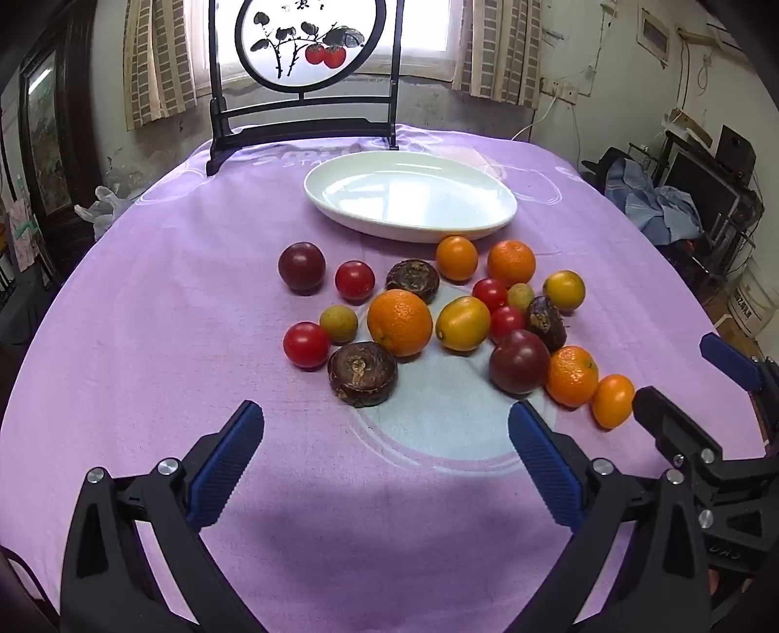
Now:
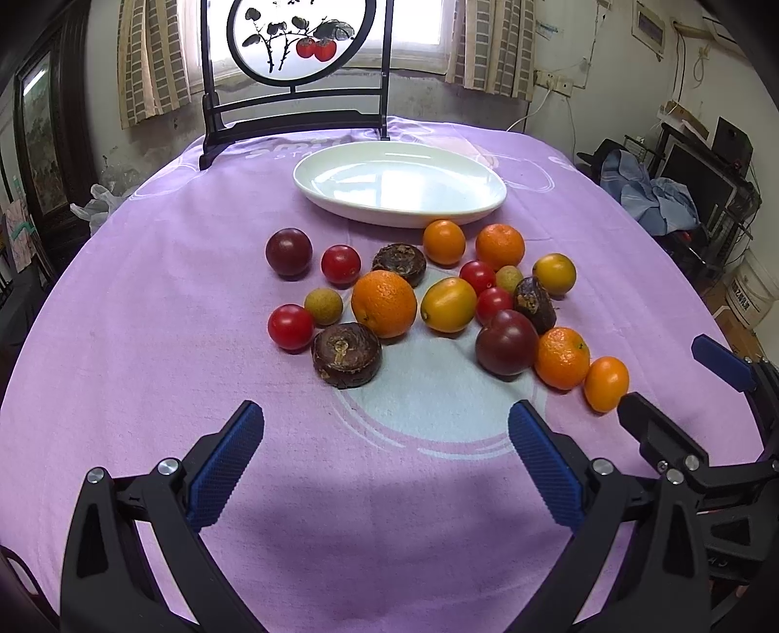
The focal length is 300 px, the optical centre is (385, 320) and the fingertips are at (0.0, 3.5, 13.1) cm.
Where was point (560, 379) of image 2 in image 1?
[569, 396]
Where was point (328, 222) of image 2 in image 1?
[340, 235]
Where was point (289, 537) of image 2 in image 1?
[307, 553]
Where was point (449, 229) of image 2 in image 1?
[462, 245]
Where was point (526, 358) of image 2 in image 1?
[538, 377]
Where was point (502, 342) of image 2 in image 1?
[515, 362]
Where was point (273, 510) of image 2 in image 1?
[292, 528]
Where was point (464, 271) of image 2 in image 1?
[477, 289]
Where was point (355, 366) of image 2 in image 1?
[372, 386]
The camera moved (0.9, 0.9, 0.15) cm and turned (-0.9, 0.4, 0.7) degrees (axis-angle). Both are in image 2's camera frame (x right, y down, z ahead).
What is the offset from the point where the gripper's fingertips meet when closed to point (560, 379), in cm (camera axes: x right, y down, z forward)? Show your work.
Match in image 1: (569, 396)
Lens distortion: too large to triangulate
Depth by eye ≈ 16.9 cm
Right of the camera ≈ 11.4 cm
Down from the camera ≈ 3.8 cm
From the fingertips = (right, down, depth) − fingertips = (11.4, 3.8, 16.9) − (0.0, 3.5, 13.1) = (11.4, 0.3, 3.8) cm
Between the fingers? no
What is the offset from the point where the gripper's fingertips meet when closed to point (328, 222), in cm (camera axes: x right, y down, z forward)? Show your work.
Match in image 1: (340, 235)
Lens distortion: small
With the camera's turn undone = (340, 235) rotated by (0.9, -0.4, -0.7) degrees = (337, 230)
Disparity in x = 337 − 328 = 9 px, too small to triangulate
Depth by eye ≈ 29.6 cm
Right of the camera ≈ -5.9 cm
Down from the camera ≈ -10.2 cm
From the fingertips = (right, down, depth) − fingertips = (-5.9, -10.2, 29.6) − (0.0, 3.5, 13.1) = (-5.9, -13.7, 16.5) cm
Between the fingers? no
